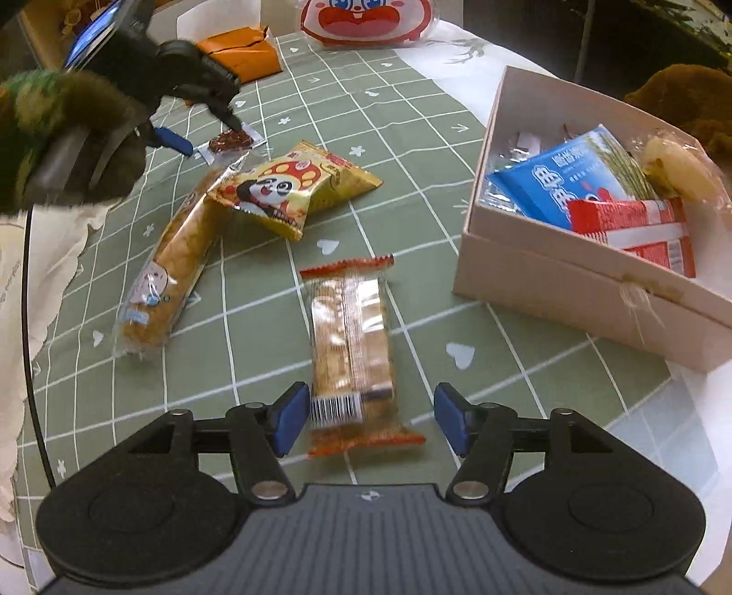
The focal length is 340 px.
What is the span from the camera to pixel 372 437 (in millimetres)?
132

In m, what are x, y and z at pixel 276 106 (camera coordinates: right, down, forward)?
(-0.110, -0.238, 0.341)

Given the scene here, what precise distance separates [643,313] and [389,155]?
221 millimetres

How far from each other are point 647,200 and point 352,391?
23.6 centimetres

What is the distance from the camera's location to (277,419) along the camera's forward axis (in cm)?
9.5

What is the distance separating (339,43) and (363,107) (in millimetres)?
234

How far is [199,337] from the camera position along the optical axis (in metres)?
0.199

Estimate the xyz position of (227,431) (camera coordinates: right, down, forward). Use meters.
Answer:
(-0.037, 0.031, 0.079)

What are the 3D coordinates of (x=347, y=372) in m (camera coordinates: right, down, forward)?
(-0.009, 0.026, 0.139)

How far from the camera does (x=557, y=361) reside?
0.545 ft

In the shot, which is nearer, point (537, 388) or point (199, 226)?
point (537, 388)

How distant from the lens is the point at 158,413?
0.175m

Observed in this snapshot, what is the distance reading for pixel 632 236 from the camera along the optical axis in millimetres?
158

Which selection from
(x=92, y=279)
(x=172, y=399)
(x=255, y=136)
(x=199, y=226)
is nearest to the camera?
(x=172, y=399)

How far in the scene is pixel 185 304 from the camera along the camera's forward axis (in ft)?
0.698

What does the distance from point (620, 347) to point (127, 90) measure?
0.393m

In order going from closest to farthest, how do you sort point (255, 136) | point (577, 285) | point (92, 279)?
1. point (577, 285)
2. point (92, 279)
3. point (255, 136)

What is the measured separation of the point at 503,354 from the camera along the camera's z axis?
17.2cm

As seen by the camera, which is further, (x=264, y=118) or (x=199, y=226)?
(x=264, y=118)

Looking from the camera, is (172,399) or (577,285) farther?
(172,399)

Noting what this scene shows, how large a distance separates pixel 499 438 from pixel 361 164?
0.241 metres

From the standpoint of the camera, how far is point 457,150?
10.25 inches

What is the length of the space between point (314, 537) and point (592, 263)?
150mm
